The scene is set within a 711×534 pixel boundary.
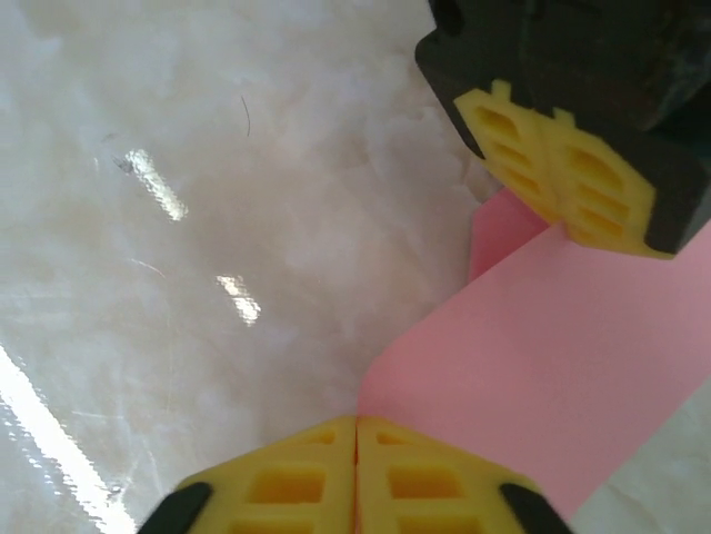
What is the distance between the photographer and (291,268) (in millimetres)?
135

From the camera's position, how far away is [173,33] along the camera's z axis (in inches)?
5.47

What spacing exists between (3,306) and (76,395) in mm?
31

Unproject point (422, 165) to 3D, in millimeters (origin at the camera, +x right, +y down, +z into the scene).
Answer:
(23, -36, 149)

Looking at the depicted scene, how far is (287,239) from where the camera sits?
0.447ft

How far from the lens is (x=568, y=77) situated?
5.5 cm

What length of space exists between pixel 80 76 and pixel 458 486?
5.93 inches

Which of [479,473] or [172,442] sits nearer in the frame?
[479,473]

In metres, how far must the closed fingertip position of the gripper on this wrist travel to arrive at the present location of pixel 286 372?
0.043

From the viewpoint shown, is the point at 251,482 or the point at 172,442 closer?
the point at 251,482

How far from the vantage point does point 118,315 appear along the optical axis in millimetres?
124

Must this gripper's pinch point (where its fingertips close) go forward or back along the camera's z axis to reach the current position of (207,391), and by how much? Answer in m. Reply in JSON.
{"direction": "forward", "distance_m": 0.032}

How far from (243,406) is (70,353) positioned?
0.050 metres

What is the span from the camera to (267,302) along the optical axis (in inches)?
5.21

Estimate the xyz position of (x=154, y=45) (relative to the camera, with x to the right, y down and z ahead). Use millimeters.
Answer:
(-64, -72, 137)

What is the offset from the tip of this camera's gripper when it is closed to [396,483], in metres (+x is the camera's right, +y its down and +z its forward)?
(0.006, -0.001, -0.023)

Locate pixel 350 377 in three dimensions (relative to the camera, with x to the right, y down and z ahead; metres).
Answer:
(-0.002, 0.032, 0.134)

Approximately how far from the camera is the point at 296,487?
0.235ft

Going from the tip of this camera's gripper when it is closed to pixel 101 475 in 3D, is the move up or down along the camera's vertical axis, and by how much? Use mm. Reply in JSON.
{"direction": "down", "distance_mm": 20}

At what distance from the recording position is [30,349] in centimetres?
11.8

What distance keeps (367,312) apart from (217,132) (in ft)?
0.241

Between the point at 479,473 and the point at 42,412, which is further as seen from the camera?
the point at 42,412

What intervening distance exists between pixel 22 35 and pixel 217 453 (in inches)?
5.40

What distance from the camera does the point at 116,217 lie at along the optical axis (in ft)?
0.419
